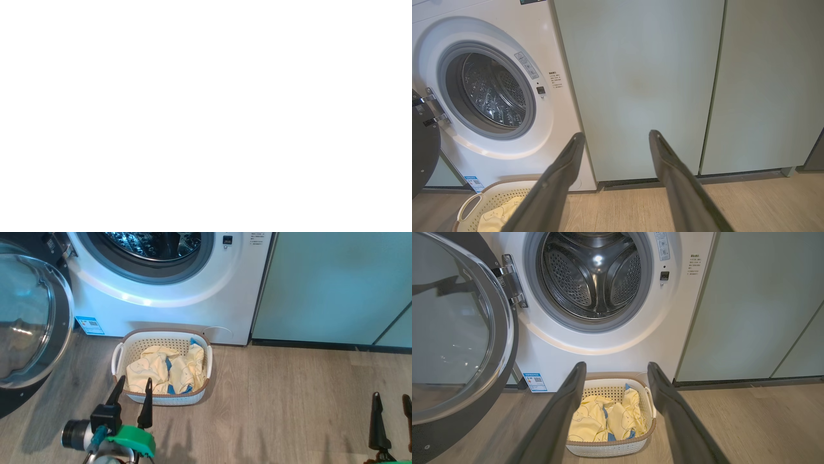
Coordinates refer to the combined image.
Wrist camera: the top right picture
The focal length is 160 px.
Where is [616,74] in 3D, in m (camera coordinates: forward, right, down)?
(0.456, 0.000, -0.118)

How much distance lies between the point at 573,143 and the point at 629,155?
51.9 cm

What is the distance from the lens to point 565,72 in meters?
0.46

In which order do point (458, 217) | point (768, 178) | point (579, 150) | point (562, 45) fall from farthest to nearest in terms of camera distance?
point (768, 178)
point (458, 217)
point (562, 45)
point (579, 150)

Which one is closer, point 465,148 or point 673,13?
point 673,13

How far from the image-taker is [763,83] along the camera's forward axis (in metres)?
0.45

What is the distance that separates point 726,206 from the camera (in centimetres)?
58.2

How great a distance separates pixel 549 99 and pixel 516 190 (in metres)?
0.44

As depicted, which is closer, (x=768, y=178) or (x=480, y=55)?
(x=480, y=55)

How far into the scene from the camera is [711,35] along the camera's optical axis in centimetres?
40.4

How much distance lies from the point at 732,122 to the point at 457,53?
0.90 meters

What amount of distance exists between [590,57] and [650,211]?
0.60m

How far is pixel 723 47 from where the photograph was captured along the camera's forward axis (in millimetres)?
415

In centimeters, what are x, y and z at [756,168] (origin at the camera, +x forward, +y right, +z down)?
(60.3, 55.6, 21.0)

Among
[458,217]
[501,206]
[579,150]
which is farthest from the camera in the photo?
[501,206]

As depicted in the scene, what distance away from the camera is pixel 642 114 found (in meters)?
0.51

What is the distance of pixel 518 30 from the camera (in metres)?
0.41

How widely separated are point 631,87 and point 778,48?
42.0 centimetres

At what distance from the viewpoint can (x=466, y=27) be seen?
0.41 meters

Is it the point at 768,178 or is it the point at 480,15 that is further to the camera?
the point at 768,178

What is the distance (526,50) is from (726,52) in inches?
21.70

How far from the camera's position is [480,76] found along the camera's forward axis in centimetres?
53.2

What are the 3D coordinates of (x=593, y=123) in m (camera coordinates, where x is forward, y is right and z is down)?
(0.530, -0.078, 0.028)
